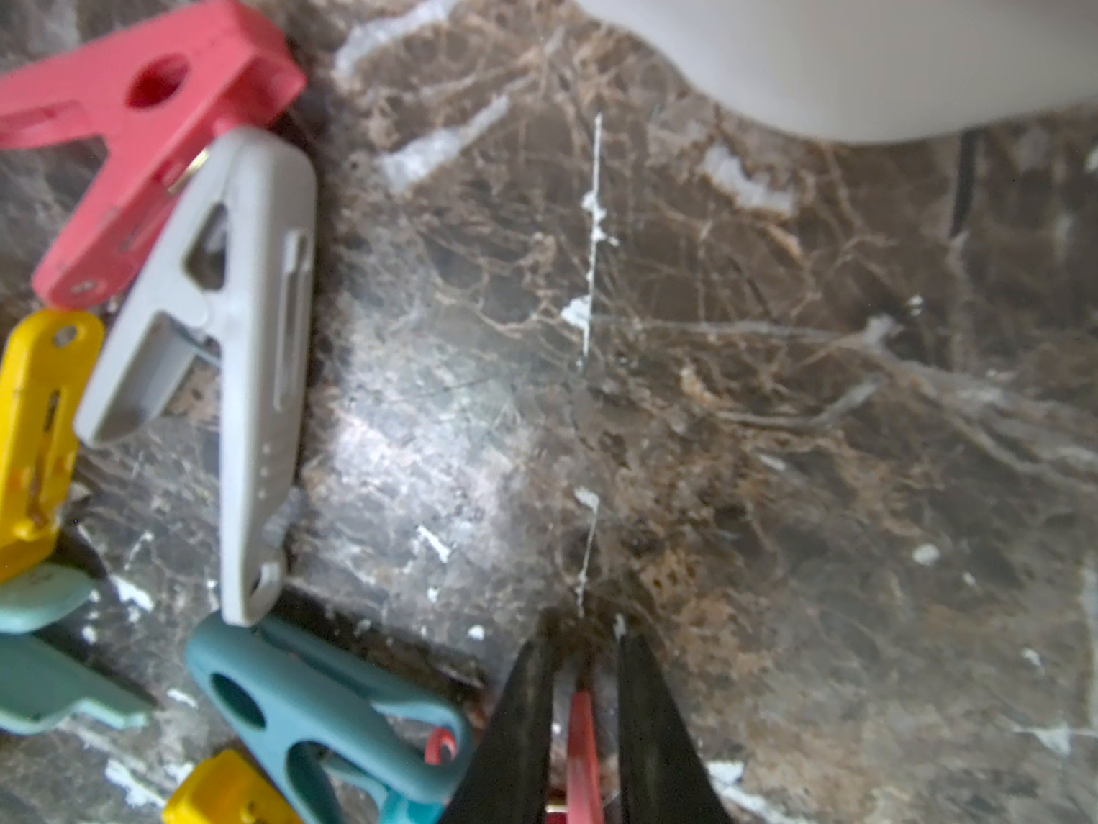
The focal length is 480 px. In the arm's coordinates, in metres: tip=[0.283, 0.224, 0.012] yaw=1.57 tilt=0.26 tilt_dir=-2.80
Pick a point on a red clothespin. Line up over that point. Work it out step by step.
Red clothespin: pixel (583, 753)
Spot straight below the gripper: (585, 656)
Error right in the image: about 0.001 m
Error up in the image: about -0.016 m
Image right, in the arm's axes = (cos(yaw), sin(yaw)) = (cos(1.57), sin(1.57)) = (0.001, 1.000)
Image up, in the arm's axes = (-sin(yaw), cos(yaw)) = (-1.000, 0.001)
Move = error right * image right + error up * image up = 0.001 * (0.001, 1.000) + (-0.016) * (-1.000, 0.001) = (0.016, 0.001) m
Target = tip + move = (0.283, 0.224) + (0.016, 0.001) = (0.299, 0.225) m
Distance to move = sqrt(0.016^2 + 0.001^2) = 0.016 m
Already lined up (within 0.02 m)? 0.016 < 0.02, so yes
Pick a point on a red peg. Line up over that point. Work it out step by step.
Red peg: pixel (117, 132)
Spot straight below the gripper: (585, 656)
Error right in the image: about -0.067 m
Error up in the image: about 0.088 m
Image right, in the arm's axes = (cos(yaw), sin(yaw)) = (cos(1.57), sin(1.57)) = (0.001, 1.000)
Image up, in the arm's axes = (-sin(yaw), cos(yaw)) = (-1.000, 0.001)
Move = error right * image right + error up * image up = -0.067 * (0.001, 1.000) + 0.088 * (-1.000, 0.001) = (-0.088, -0.067) m
Target = tip + move = (0.283, 0.224) + (-0.088, -0.067) = (0.195, 0.157) m
Distance to move = sqrt((-0.088)^2 + (-0.067)^2) = 0.111 m
Already lined up (within 0.02 m)? 0.111 >= 0.02, so no
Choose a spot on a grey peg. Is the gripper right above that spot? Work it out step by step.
Grey peg: pixel (244, 350)
Spot straight below the gripper: (585, 656)
Error right in the image: about -0.051 m
Error up in the image: about 0.059 m
Image right, in the arm's axes = (cos(yaw), sin(yaw)) = (cos(1.57), sin(1.57)) = (0.001, 1.000)
Image up, in the arm's axes = (-sin(yaw), cos(yaw)) = (-1.000, 0.001)
Move = error right * image right + error up * image up = -0.051 * (0.001, 1.000) + 0.059 * (-1.000, 0.001) = (-0.059, -0.051) m
Target = tip + move = (0.283, 0.224) + (-0.059, -0.051) = (0.224, 0.173) m
Distance to move = sqrt((-0.059)^2 + (-0.051)^2) = 0.078 m
Lined up (within 0.02 m)? 0.078 >= 0.02, so no
